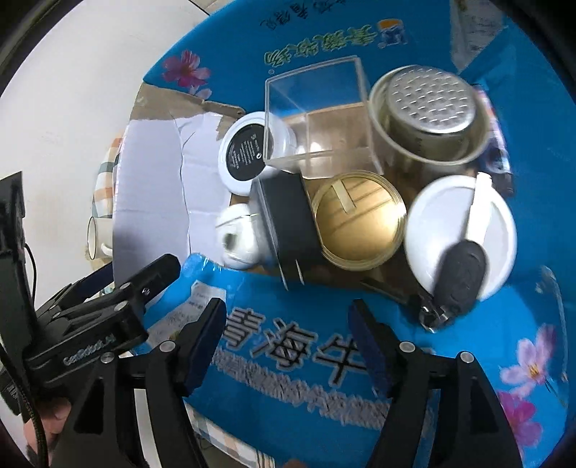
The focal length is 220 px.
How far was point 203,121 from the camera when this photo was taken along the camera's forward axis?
0.570 ft

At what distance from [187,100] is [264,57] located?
8.7 cm

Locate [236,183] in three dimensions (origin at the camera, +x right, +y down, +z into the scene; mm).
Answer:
(-41, -50, 174)

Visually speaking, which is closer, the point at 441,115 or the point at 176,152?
the point at 441,115

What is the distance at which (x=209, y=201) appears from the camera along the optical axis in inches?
7.80

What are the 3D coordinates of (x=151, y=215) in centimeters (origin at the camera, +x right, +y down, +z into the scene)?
(-11.6, -2.5, 16.5)

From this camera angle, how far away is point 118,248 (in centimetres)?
14.3

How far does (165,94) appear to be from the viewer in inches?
5.40

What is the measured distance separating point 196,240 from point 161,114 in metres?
0.12

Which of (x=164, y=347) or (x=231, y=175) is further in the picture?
(x=231, y=175)

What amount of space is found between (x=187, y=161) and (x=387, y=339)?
0.666ft

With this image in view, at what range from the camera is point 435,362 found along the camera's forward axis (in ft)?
0.21

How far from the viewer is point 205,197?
19.6 centimetres

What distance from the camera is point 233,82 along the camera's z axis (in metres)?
0.13

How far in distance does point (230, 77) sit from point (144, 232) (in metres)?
0.14

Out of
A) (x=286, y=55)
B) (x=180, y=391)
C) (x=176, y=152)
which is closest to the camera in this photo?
(x=180, y=391)

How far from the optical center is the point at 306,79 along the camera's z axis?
0.393ft
